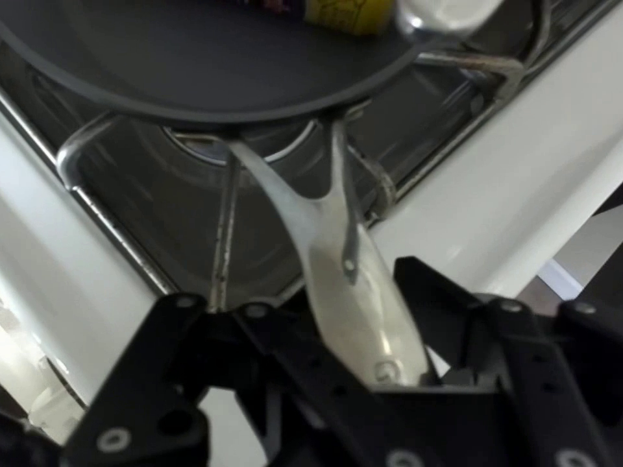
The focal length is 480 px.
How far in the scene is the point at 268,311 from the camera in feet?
0.379

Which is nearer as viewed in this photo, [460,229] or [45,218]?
[45,218]

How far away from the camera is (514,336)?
0.336 feet

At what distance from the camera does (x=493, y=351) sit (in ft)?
0.341

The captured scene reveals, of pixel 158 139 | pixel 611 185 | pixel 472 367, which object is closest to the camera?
pixel 472 367

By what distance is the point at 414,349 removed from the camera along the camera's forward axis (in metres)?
0.125

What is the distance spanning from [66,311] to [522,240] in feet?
0.748

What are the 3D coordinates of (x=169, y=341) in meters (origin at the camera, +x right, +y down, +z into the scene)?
(-0.031, 0.023, 0.101)

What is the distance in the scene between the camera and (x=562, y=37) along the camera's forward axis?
11.70 inches

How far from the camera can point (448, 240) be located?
0.821ft

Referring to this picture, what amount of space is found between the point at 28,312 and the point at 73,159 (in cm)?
7.3

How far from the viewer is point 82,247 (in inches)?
8.67

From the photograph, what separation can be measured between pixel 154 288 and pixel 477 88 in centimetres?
21.1

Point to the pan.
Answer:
(209, 65)

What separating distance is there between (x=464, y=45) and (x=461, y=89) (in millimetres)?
26

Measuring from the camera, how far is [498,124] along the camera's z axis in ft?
0.901

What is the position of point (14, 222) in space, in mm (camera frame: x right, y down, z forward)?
(-141, -5, 218)

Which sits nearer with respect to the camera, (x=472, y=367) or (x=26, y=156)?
(x=472, y=367)
